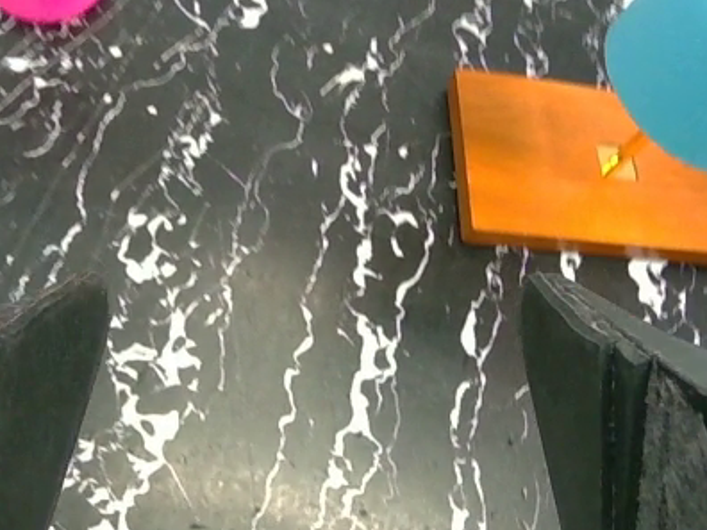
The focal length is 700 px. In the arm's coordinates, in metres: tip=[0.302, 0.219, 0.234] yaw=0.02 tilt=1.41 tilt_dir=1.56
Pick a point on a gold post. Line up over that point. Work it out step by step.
Gold post: at (618, 156)
Going straight down, the gripper lands at: (245, 470)
Error right in the picture ~ 0.224 m
Error up in the picture ~ 0.192 m
Picture right, in the arm's axes = (cos(yaw), sin(yaw)) = (cos(0.02), sin(0.02)) = (1.000, 0.020)
Picture up, in the arm's axes = (-sin(yaw), cos(yaw)) = (-0.020, 1.000)
Move = error right * picture right + error up * picture up = 0.224 * (1.000, 0.020) + 0.192 * (-0.020, 1.000) = (0.220, 0.196) m
New position = tip + move = (0.302, 0.219) + (0.220, 0.196) = (0.522, 0.415) m
Length of the move = sqrt(0.220**2 + 0.196**2) = 0.295 m
Lined up to begin with (within 0.02 m)? 0.295 >= 0.02, so no
